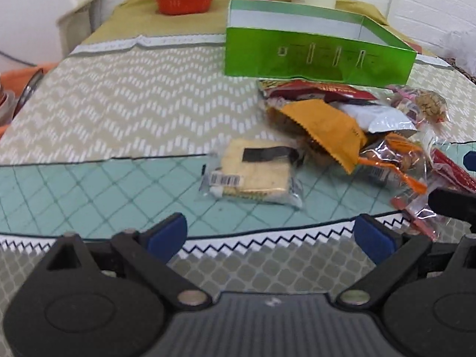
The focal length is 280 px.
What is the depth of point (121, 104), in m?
0.282
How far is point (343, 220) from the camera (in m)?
0.204
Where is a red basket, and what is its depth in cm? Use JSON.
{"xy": [172, 3], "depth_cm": 56.5}
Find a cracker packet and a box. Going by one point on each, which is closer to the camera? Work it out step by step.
Cracker packet: pixel (257, 171), depth ≈ 21.5 cm
Box: pixel (271, 40), depth ≈ 32.9 cm
Compare the depths: 21.5 < 32.9
Answer: cracker packet
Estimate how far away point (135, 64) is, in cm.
36.1
